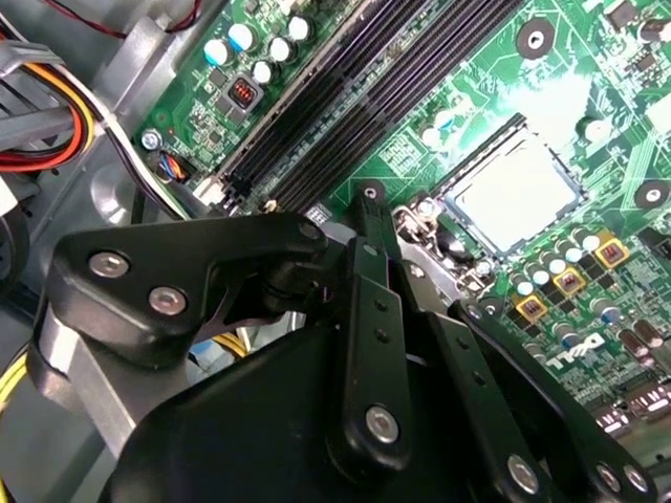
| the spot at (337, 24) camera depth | 13.5 cm |
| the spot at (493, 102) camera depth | 14.3 cm |
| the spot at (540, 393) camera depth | 9.5 cm |
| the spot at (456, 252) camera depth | 16.8 cm |
